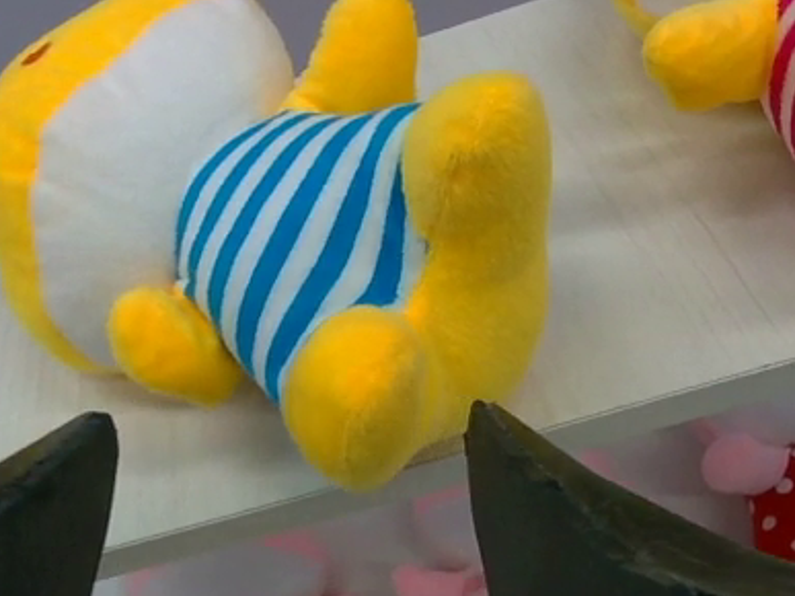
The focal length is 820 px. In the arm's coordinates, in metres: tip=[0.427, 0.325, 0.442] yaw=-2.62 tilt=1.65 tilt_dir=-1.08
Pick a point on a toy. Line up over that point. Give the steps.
Toy: at (206, 218)
Spot straight below the gripper: (324, 491)
Gap right in the picture: about -0.023 m
Gap up in the picture: about 0.070 m
Picture right, in the arm's axes = (cos(yaw), sin(yaw)) = (cos(-2.62), sin(-2.62)) = (-0.867, -0.498)
Picture up, in the arm's axes = (-sin(yaw), cos(yaw)) = (0.498, -0.867)
Move = gap right * picture right + gap up * picture up = -0.023 * (-0.867, -0.498) + 0.070 * (0.498, -0.867) = (0.055, -0.049) m
Goal = tip + move = (0.427, 0.325) + (0.055, -0.049) = (0.482, 0.276) m
Distance to move = sqrt(0.055^2 + (-0.049)^2) = 0.074 m
Lined up before moving (within 0.02 m)? 0.074 >= 0.02, so no
